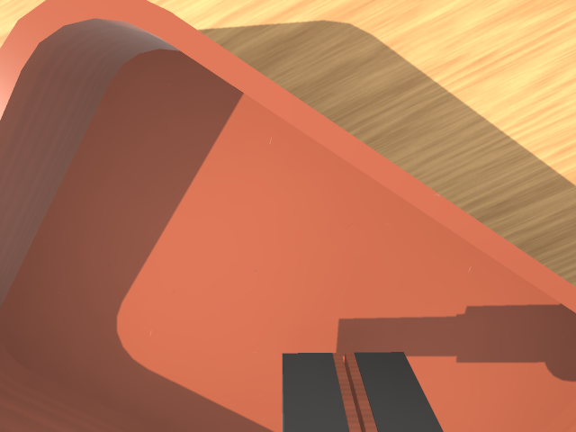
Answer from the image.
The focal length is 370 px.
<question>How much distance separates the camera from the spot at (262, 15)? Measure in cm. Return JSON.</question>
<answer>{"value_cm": 8.0}</answer>
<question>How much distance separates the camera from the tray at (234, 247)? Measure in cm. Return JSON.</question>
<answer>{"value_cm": 9.2}</answer>
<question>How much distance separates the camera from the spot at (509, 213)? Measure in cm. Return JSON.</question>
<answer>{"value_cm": 9.4}</answer>
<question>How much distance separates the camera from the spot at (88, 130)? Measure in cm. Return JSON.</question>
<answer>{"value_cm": 8.4}</answer>
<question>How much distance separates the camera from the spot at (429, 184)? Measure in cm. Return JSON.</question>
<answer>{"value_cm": 9.2}</answer>
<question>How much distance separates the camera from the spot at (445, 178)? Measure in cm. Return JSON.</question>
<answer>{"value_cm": 9.1}</answer>
